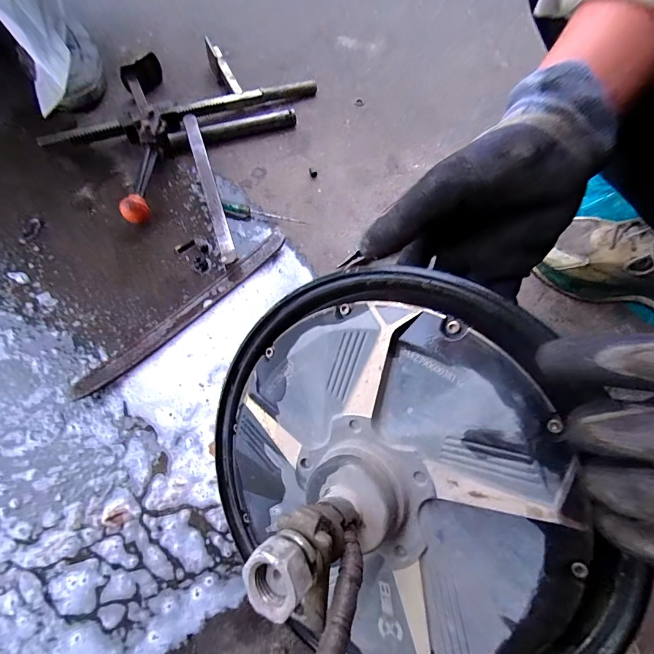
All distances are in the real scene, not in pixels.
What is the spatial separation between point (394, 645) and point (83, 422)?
0.324 meters

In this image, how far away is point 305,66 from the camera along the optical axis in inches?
23.18

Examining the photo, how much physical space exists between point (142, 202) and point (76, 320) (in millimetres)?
158

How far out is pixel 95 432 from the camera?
13.29 inches

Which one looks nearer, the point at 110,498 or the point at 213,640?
the point at 213,640

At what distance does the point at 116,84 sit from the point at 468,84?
564mm

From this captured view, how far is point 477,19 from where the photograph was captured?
0.630m

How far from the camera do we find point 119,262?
41.8 cm

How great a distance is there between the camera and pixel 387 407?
0.656 feet

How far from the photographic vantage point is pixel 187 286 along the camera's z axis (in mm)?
408

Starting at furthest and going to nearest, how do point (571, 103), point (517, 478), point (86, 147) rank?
point (86, 147) → point (571, 103) → point (517, 478)

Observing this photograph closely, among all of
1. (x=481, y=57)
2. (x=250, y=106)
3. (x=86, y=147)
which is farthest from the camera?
(x=481, y=57)

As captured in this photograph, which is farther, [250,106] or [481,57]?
[481,57]

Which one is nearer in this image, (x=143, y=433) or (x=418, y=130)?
(x=143, y=433)

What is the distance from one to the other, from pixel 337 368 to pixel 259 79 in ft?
1.828

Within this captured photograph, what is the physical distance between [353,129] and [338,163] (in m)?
0.074

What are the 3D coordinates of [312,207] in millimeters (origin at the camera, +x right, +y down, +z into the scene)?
(-20, -165, 477)

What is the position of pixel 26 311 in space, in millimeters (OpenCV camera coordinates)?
(-328, -16, 378)

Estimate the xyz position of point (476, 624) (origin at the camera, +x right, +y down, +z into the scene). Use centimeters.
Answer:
(7.4, 14.6, 17.1)

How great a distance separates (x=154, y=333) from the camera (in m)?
0.381

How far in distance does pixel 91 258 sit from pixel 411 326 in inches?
15.91

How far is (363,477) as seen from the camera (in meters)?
0.180

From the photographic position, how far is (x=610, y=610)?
6.37 inches
